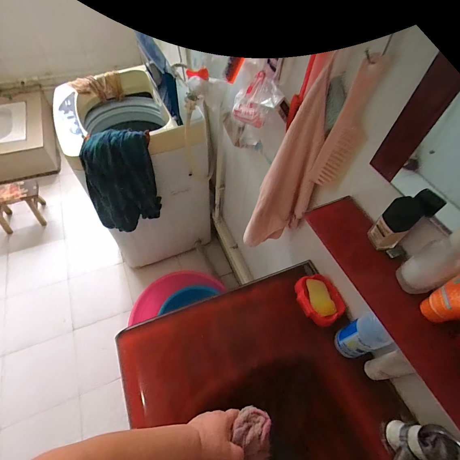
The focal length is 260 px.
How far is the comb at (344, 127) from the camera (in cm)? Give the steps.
Opposite edges: (384, 55), (322, 185)
Real size ≈ 25.1 cm
Size in pixels = √((384 - 322)² + (185 - 55)²) = 144 px
Distance = focal length × real size / size in pixels = 260 × 25.1 / 144 = 45.3 cm
